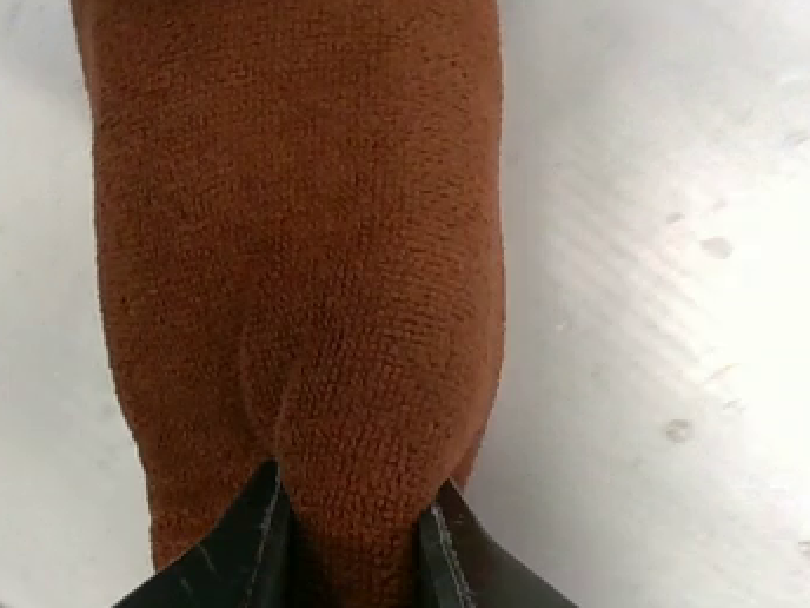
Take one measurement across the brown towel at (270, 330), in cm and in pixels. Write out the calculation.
Real size ≈ 5.8 cm
Edges: (110, 347), (503, 306)
Size in the image = sqrt((503 - 110)^2 + (347 - 306)^2) = 395 px
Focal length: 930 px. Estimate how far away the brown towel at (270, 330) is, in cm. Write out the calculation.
Distance from the camera = focal length * real size / size in the image = 930 * 5.8 / 395 = 13.7 cm
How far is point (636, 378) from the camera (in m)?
0.178
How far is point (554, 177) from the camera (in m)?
0.182
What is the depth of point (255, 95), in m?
0.128
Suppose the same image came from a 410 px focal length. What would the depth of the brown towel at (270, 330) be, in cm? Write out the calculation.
Distance from the camera = focal length * real size / size in the image = 410 * 5.8 / 395 = 6.0 cm
